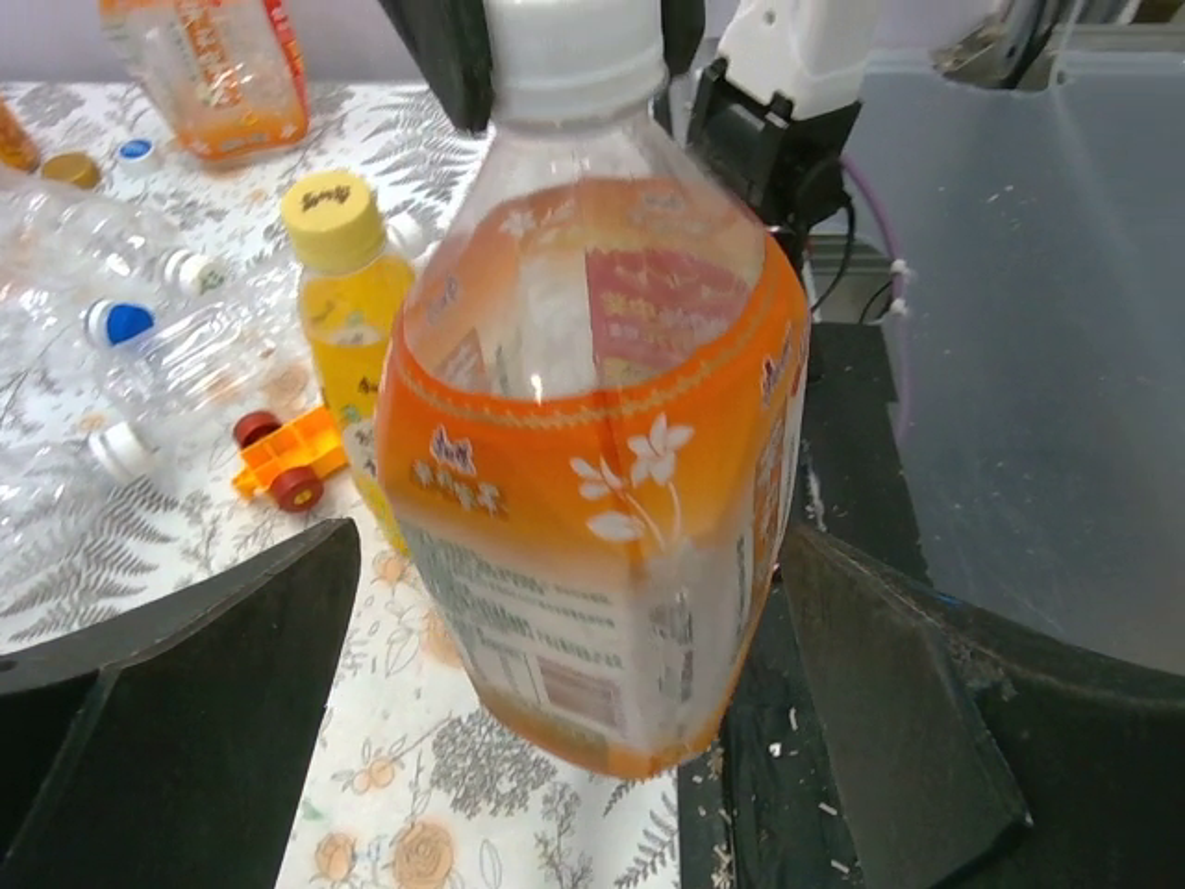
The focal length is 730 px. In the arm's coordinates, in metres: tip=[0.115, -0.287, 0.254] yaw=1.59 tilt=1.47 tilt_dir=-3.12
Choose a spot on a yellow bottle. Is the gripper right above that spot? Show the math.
Yellow bottle: pixel (356, 282)
Where the gripper would land: (571, 539)
Offset right in the image ~ -0.074 m
Offset up in the image ~ 0.111 m
Image right, in the arm's axes = (cos(yaw), sin(yaw)) = (cos(1.59), sin(1.59)) = (-0.019, 1.000)
Image up, in the arm's axes = (-sin(yaw), cos(yaw)) = (-1.000, -0.019)
Move = offset right * image right + offset up * image up = -0.074 * (-0.019, 1.000) + 0.111 * (-1.000, -0.019) = (-0.110, -0.076) m
Goal = tip + move = (0.115, -0.287) + (-0.110, -0.076) = (0.005, -0.363) m
Length of the move = sqrt((-0.110)**2 + (-0.076)**2) = 0.134 m
Lined up (within 0.02 m)? 0.134 >= 0.02, so no
